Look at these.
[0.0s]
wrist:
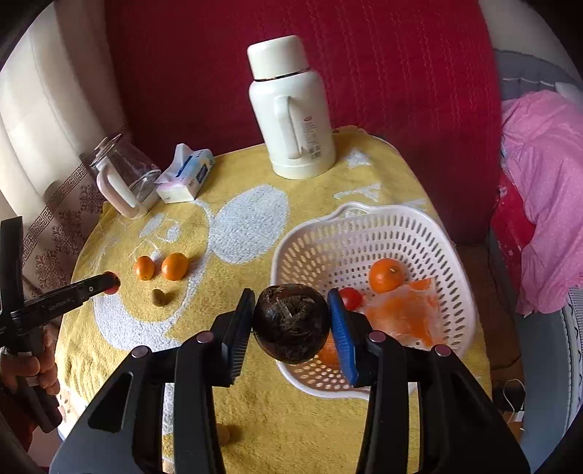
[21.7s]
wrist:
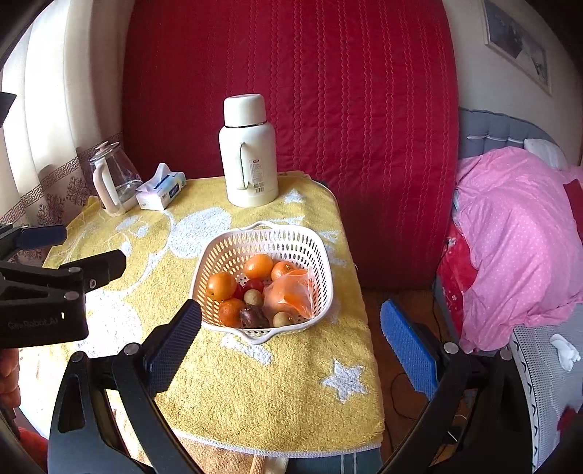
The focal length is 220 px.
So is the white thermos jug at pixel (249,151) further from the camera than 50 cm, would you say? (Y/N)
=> N.
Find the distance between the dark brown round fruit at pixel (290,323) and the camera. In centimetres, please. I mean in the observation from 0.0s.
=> The depth of the dark brown round fruit at pixel (290,323) is 9.7 cm.
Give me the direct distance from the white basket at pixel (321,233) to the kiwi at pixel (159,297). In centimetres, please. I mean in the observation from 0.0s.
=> distance from the white basket at pixel (321,233) to the kiwi at pixel (159,297) is roughly 24.1 cm
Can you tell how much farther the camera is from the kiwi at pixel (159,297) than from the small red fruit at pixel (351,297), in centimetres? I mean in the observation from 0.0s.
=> Subtracting the depth of the small red fruit at pixel (351,297) from that of the kiwi at pixel (159,297) gives 6.2 cm.
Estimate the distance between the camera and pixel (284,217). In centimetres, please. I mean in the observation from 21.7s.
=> Pixel (284,217) appears at a camera distance of 46.3 cm.
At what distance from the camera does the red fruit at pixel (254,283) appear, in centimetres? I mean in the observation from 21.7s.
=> The red fruit at pixel (254,283) lies at roughly 30.9 cm from the camera.
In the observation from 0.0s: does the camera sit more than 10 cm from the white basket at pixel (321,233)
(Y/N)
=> Y.
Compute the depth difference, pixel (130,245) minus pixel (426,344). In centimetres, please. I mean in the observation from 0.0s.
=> Pixel (130,245) sits deeper in the scene than pixel (426,344), by 24.2 cm.
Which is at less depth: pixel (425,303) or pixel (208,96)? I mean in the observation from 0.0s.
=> Between pixel (208,96) and pixel (425,303), the nearer to the camera turns out to be pixel (425,303).
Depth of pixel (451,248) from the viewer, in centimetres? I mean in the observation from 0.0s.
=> Seen from the camera, pixel (451,248) lies at a depth of 16.1 cm.
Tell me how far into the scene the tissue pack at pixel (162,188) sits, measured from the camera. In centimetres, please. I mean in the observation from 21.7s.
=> Judging by eye, the tissue pack at pixel (162,188) is 49.7 cm from the camera.
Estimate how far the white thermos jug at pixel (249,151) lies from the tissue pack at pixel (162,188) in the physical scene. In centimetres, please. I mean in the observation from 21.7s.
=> Taking depth into account, the tissue pack at pixel (162,188) and the white thermos jug at pixel (249,151) are 26.0 cm apart.
